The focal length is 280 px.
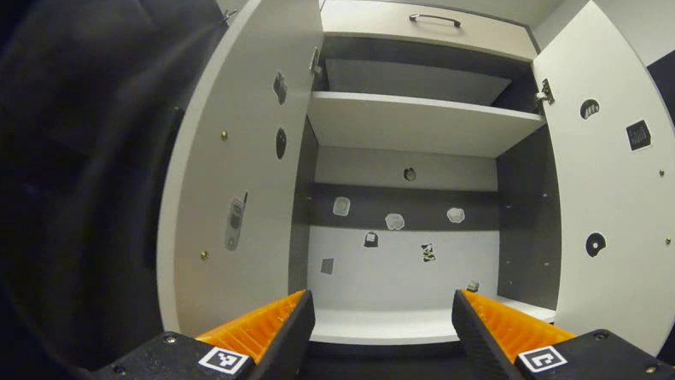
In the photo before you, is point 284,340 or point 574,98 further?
point 574,98

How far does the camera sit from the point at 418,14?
49.1cm

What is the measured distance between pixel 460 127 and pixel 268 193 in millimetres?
432

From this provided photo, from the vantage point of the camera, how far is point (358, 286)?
62.4cm

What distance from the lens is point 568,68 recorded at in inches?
12.31

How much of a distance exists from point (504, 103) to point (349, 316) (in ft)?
2.274

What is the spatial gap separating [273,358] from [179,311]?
8.3cm

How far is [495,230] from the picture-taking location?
2.026 ft

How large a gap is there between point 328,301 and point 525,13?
83.32 inches

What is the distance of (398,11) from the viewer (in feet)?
1.636

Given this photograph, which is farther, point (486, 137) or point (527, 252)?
point (486, 137)

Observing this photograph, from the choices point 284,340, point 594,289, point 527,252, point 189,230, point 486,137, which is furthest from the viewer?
point 486,137

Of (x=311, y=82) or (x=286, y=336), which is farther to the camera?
(x=311, y=82)

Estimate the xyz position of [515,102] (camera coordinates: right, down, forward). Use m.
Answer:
(0.427, -0.239, 0.526)

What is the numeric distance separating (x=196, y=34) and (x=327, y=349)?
3.636ft

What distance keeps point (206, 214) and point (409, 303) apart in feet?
1.922

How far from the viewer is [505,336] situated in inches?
3.30

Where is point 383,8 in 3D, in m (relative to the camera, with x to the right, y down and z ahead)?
(0.089, -0.488, 0.505)

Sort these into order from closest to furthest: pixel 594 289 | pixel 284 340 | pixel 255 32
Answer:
pixel 284 340
pixel 255 32
pixel 594 289

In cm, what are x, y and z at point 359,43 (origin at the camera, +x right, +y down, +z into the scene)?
(3.6, -35.0, 50.1)

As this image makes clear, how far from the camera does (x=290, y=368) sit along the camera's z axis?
0.099m

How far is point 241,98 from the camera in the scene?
204mm

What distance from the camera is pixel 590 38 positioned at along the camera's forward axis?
226 mm
